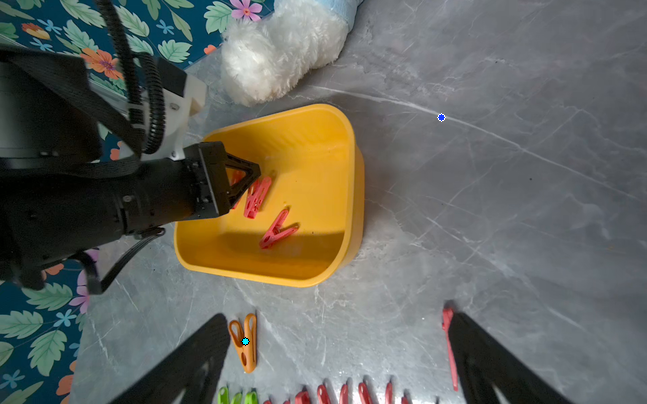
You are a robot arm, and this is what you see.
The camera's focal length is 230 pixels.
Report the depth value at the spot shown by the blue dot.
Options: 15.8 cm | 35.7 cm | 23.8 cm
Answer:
23.8 cm
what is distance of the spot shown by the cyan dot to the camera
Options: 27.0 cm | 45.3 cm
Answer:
27.0 cm
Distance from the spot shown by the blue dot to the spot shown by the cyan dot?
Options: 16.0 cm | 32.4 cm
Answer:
32.4 cm
